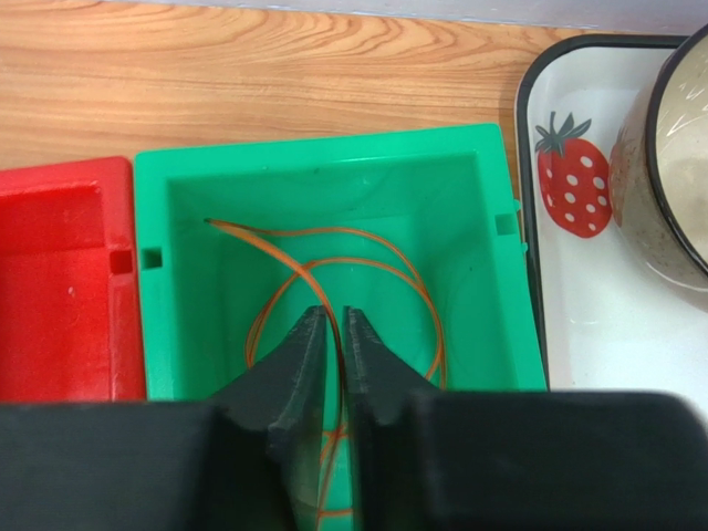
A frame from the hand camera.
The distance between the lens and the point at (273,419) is 7 centimeters.
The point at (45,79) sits 23 centimeters from the camera.
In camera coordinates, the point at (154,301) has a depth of 14 centimeters.
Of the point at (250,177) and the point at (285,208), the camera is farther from the point at (285,208).
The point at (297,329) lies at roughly 12 centimeters from the camera.
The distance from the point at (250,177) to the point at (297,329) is 6 centimeters.
